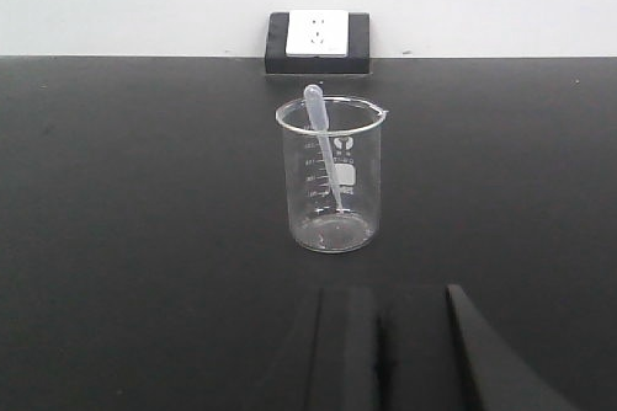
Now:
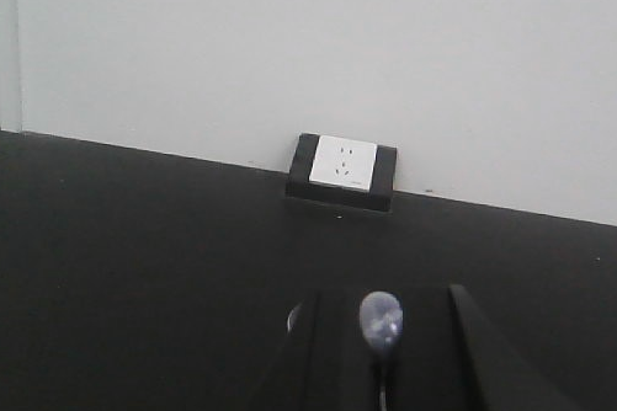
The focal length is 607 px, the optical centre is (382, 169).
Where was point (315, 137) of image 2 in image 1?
[285, 14]
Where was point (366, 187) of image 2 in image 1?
[343, 52]
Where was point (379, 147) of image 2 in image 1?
[351, 14]
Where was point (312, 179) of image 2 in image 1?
[289, 52]
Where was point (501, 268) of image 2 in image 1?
[484, 100]
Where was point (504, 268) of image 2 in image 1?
[487, 99]
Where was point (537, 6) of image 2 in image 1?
out of view
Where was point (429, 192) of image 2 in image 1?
[407, 54]
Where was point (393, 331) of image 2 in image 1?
moved
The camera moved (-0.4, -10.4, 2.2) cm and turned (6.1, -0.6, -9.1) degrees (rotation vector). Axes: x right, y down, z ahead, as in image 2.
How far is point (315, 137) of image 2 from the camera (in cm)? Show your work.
Match in image 1: (285, 14)
Lens distortion: small
Without the rotation = (285, 14) rotated by (-6.1, 0.6, 9.1) degrees = (314, 69)
Disparity in y = 69 − 137 = -68 px
Pixels from centre = 69 − 169 = -100 px
Depth = (focal length × move down − pixels from centre × move ahead) / disparity = (607 × (-10.4) − (-100) × 2.2) / (-68) = (-6312.8 − (-220)) / (-68) = -6092.8 / (-68) = 89.6 cm
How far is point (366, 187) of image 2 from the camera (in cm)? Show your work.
Match in image 1: (343, 52)
Lens distortion: small
Without the rotation = (343, 52) rotated by (-6.1, 0.6, 9.1) degrees = (364, 114)
Disparity in y = 114 − 187 = -73 px
Pixels from centre = 114 − 169 = -55 px
Depth = (focal length × move down − pixels from centre × move ahead) / disparity = (607 × (-10.4) − (-55) × 2.2) / (-73) = (-6312.8 − (-121)) / (-73) = -6191.8 / (-73) = 84.8 cm
